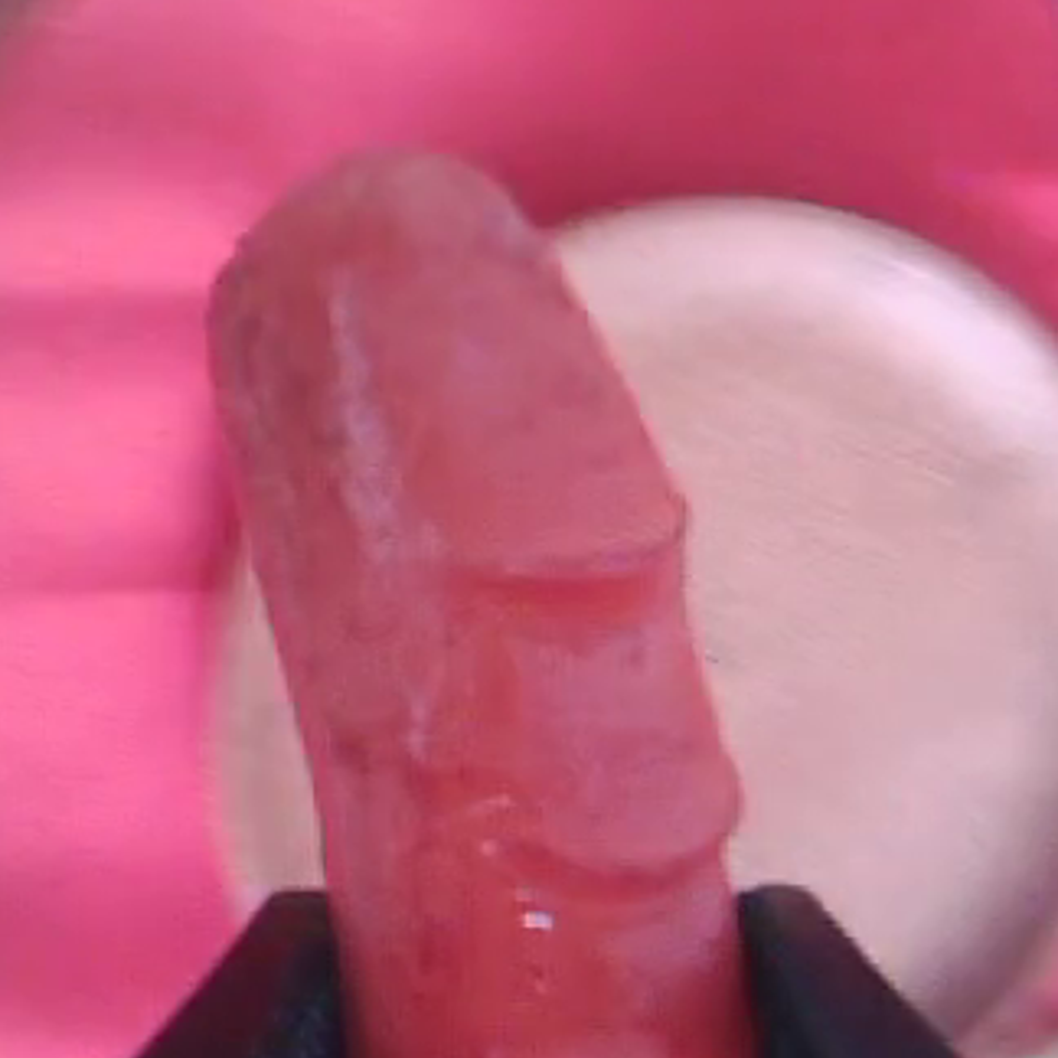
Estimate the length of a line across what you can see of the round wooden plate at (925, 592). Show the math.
Physical size ≈ 12.7 cm
Opposite edges: (804, 205), (1018, 983)
Apparent size = sqrt((1018 - 804)^2 + (983 - 205)^2) = 807 px
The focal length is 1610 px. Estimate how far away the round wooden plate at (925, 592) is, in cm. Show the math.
Distance from the camera = focal length * physical size / apparent size = 1610 * 12.7 / 807 = 25.3 cm
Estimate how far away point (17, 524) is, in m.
0.215
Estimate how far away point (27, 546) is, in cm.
21.6
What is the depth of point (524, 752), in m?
0.097
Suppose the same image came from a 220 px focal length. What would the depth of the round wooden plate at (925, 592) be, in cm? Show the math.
Distance from the camera = focal length * physical size / apparent size = 220 * 12.7 / 807 = 3.5 cm
